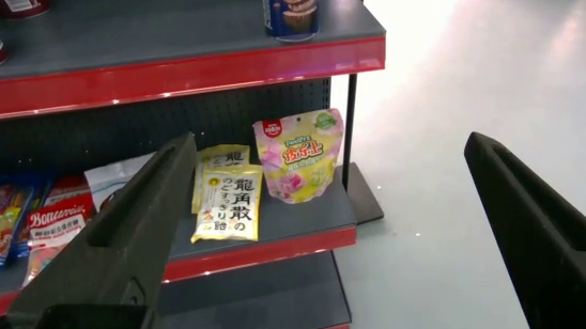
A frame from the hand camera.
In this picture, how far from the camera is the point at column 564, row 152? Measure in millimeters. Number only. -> 1622
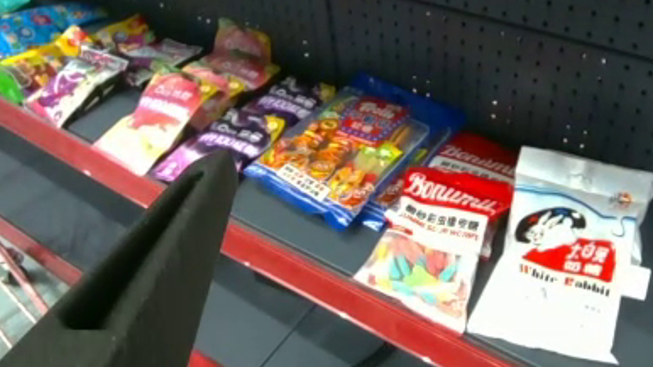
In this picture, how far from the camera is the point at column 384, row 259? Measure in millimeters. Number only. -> 587
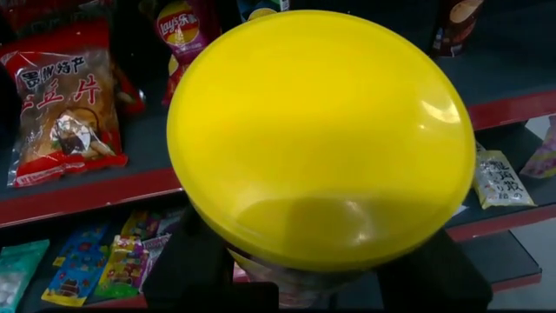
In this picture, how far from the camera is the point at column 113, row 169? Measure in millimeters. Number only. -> 428
